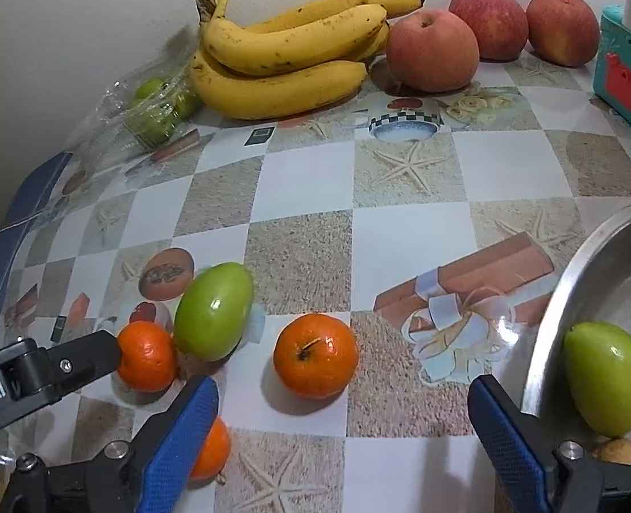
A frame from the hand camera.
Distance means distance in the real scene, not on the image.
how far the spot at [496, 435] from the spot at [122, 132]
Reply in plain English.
My estimate is 15.8 inches.
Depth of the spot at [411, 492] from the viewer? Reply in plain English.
4.7 inches or so.
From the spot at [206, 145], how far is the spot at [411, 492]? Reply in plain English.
About 11.7 inches, straight-line.
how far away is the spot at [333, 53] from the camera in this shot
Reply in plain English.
9.5 inches or so.
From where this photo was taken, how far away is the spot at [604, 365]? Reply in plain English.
Looks like 3.5 inches.
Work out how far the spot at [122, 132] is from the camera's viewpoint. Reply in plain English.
About 12.6 inches from the camera.
